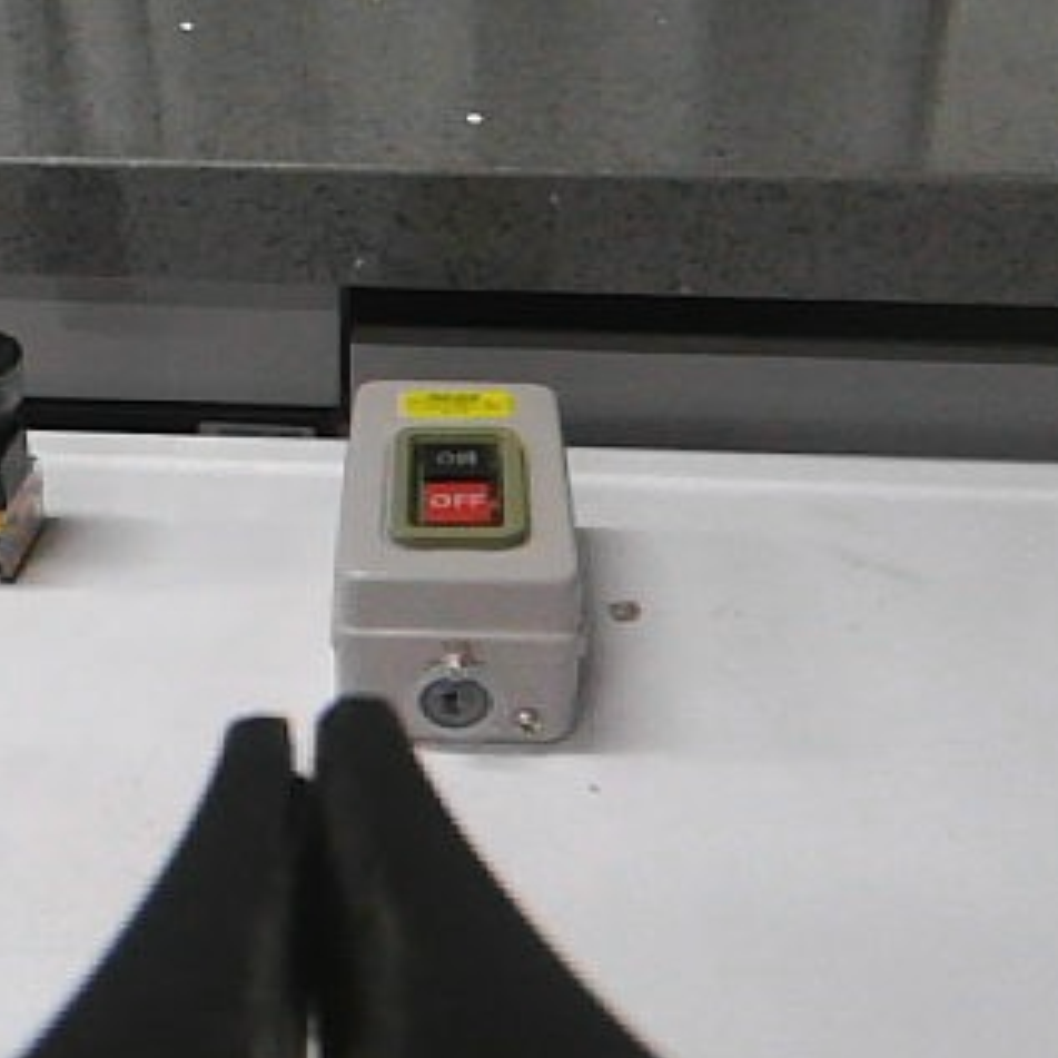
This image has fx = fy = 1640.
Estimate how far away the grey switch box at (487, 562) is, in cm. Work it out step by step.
Real size: about 5.6 cm
Endpoints: (335, 562), (579, 562)
Size in the image = 579 - 335 = 244 px
Distance = focal length * real size / size in the image = 1640 * 5.6 / 244 = 37.6 cm
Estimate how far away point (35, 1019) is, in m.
0.327
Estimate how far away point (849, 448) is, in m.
0.524
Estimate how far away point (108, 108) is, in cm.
54.6
